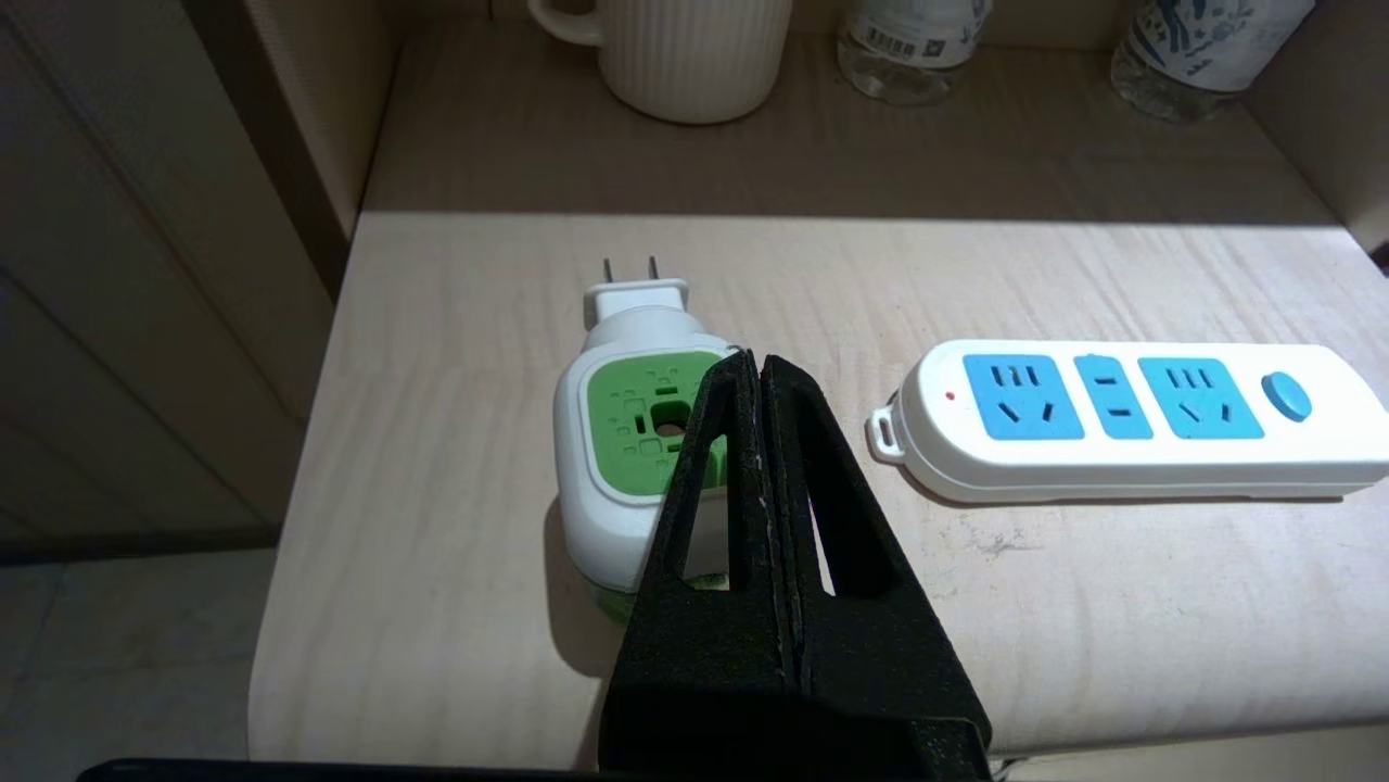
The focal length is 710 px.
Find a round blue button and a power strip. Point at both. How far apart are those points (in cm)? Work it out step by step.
Round blue button: pixel (1285, 392), depth ~ 24.2 cm
Power strip: pixel (1020, 421), depth ~ 22.6 cm
Gap in the image plane ~ 10.0 cm
Depth gap = 24.2 - 22.6 = 1.6 cm
Straight-line distance = sqrt(gap in the image plane**2 + depth gap**2) = sqrt(10.0**2 + 1.6**2) = 10.1 cm
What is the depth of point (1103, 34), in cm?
40.3
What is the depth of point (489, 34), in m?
0.362
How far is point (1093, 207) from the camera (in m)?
0.335
